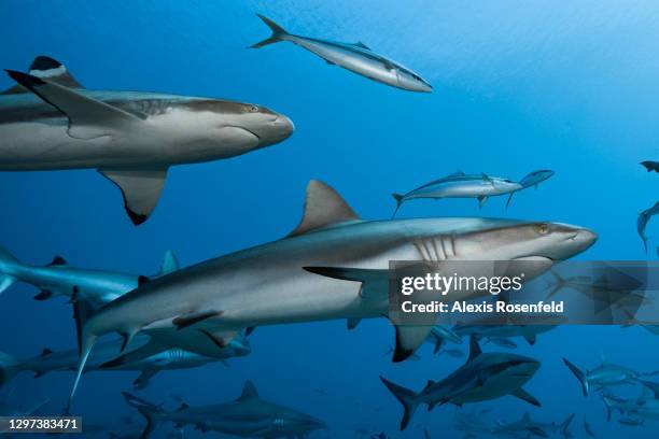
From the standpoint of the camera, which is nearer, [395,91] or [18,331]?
[395,91]

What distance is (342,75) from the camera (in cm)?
4138

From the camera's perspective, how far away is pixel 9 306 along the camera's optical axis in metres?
52.6

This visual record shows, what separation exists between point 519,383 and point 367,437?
32900 mm

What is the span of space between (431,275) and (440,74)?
37014mm

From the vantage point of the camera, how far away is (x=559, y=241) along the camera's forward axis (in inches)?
99.0

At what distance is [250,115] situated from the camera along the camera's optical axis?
2.86 m

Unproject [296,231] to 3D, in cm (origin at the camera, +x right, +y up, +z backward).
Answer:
(-22, -8, -320)

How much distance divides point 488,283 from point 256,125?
1642mm

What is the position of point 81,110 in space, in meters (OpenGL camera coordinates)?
(-1.39, 0.61, -2.68)

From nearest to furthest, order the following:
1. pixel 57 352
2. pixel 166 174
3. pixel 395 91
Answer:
1. pixel 166 174
2. pixel 57 352
3. pixel 395 91

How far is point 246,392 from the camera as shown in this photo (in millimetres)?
7949

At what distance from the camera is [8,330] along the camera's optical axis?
5453cm

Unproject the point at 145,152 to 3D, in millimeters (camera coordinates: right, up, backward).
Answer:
(-1201, 440, -3133)

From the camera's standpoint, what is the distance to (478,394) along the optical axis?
5.36 m

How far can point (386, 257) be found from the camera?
2717mm

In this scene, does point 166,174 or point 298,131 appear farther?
point 298,131

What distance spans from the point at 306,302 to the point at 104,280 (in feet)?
17.4

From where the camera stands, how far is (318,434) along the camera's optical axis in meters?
35.0

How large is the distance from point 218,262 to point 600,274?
425cm

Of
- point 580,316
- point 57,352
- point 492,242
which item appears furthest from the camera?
point 57,352

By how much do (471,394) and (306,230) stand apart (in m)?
3.27

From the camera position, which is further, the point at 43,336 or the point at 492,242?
the point at 43,336
